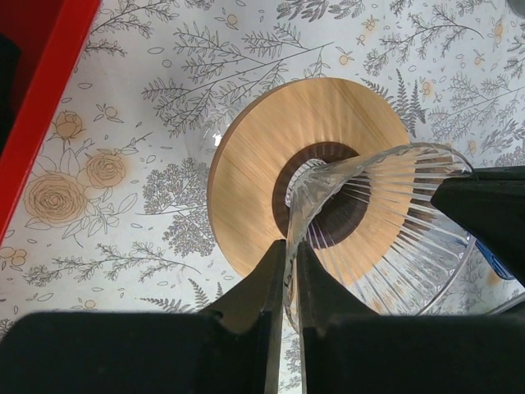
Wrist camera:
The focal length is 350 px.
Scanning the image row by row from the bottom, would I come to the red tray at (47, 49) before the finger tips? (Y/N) N
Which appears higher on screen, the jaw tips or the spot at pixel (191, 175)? the spot at pixel (191, 175)
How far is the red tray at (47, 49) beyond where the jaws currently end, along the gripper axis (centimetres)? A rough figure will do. 9 centimetres
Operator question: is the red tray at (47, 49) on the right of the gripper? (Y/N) N
